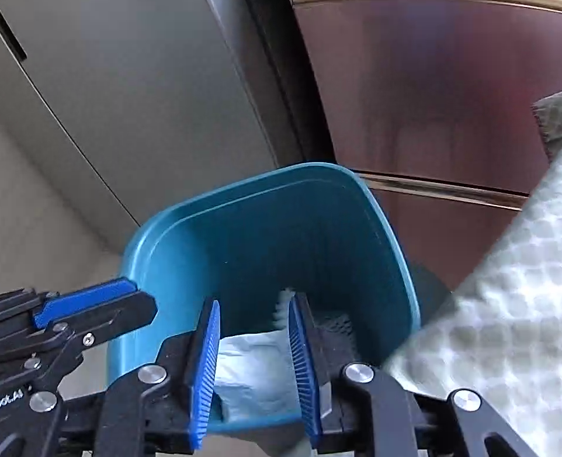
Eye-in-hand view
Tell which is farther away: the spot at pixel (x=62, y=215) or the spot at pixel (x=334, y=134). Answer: The spot at pixel (x=62, y=215).
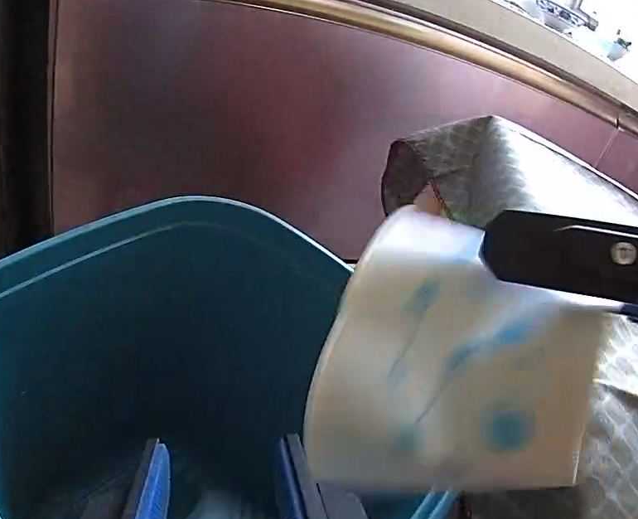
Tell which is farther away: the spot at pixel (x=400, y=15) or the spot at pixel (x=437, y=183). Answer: The spot at pixel (x=400, y=15).
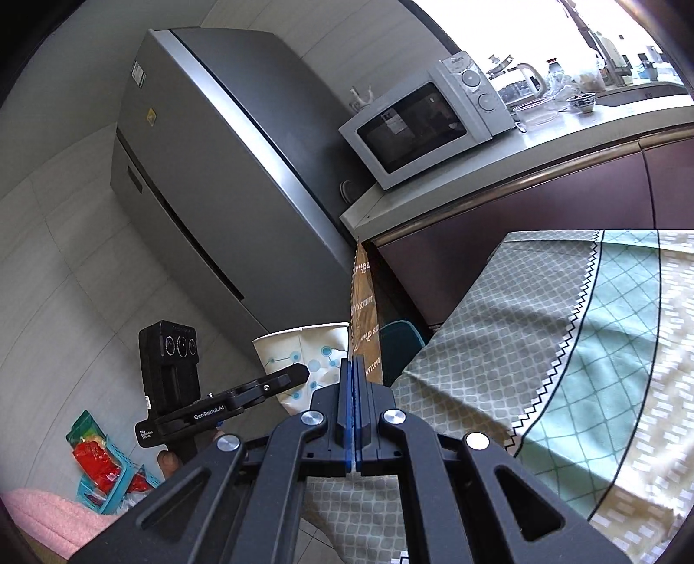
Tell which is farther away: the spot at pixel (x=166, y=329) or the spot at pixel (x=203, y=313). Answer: The spot at pixel (x=203, y=313).
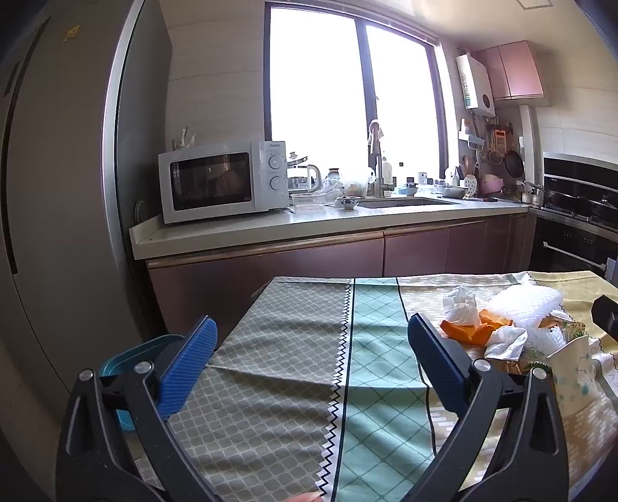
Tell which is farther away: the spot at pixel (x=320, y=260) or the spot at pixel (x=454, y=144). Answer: The spot at pixel (x=454, y=144).
